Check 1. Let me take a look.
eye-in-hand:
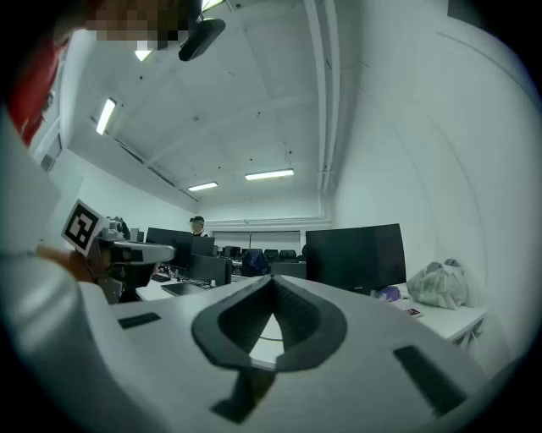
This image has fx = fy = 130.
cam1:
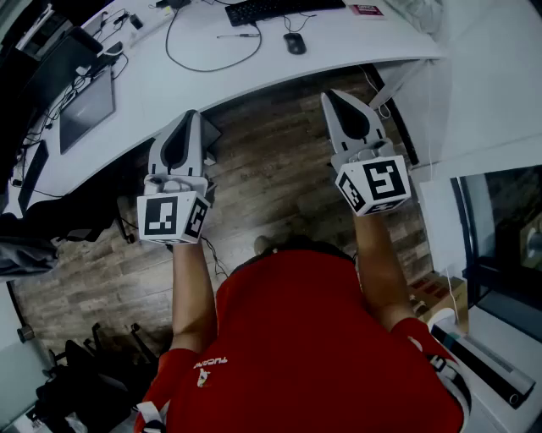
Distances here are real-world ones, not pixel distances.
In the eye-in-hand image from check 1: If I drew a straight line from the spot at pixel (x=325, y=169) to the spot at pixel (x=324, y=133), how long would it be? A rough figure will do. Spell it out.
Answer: one hundred eleven centimetres
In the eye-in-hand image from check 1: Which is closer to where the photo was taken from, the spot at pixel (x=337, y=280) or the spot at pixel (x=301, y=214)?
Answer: the spot at pixel (x=337, y=280)
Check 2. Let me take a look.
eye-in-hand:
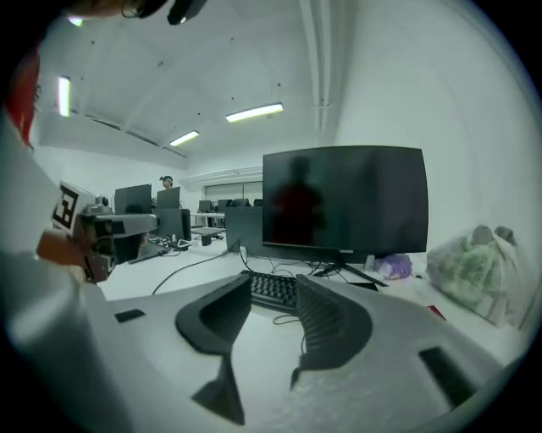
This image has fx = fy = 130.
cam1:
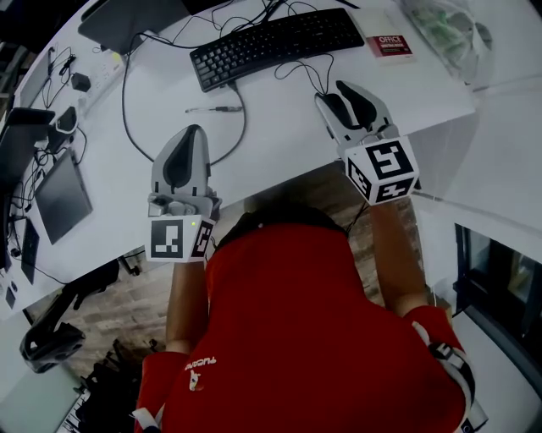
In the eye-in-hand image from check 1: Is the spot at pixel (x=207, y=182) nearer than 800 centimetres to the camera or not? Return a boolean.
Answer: true
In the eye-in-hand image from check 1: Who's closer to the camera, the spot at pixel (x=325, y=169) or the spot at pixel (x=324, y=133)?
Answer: the spot at pixel (x=324, y=133)
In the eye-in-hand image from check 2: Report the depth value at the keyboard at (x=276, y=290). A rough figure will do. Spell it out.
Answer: thirty-two centimetres
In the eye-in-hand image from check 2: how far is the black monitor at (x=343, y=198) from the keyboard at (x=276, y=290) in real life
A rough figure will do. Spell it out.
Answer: thirty-five centimetres
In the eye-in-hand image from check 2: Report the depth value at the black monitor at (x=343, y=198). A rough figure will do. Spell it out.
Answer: thirty-eight centimetres
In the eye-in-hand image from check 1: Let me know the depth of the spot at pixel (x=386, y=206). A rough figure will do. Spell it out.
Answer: one hundred two centimetres
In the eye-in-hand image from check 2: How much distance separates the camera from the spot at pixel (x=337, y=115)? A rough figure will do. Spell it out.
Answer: two hundred one centimetres
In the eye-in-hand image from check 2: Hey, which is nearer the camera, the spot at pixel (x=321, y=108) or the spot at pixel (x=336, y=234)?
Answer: the spot at pixel (x=336, y=234)
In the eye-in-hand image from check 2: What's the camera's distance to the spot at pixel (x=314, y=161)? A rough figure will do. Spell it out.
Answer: forty-one centimetres
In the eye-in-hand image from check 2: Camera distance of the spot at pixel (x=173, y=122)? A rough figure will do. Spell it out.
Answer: two hundred fifty-seven centimetres
